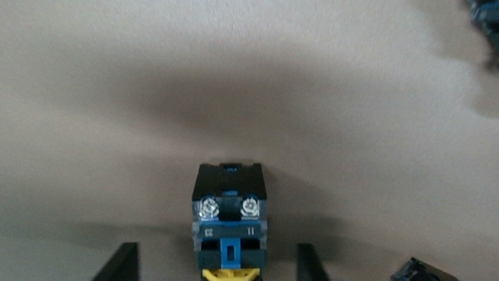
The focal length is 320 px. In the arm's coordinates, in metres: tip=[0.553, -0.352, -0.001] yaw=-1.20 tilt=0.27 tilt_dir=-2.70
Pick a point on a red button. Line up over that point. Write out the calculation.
Red button: at (228, 250)
Where the gripper would land: (218, 254)
Gap right in the image ≈ 0.006 m
Gap up in the image ≈ 0.022 m
Image right, in the arm's axes = (cos(yaw), sin(yaw)) = (cos(-1.20), sin(-1.20)) = (0.362, -0.932)
Image up, in the arm's axes = (-sin(yaw), cos(yaw)) = (0.932, 0.362)
Move = gap right * image right + gap up * image up = 0.006 * (0.362, -0.932) + 0.022 * (0.932, 0.362) = (0.023, 0.002) m
New position = tip + move = (0.553, -0.352) + (0.023, 0.002) = (0.576, -0.350) m
Distance to move = sqrt(0.023^2 + 0.002^2) = 0.023 m
Already lined up (within 0.02 m)? 0.023 >= 0.02, so no
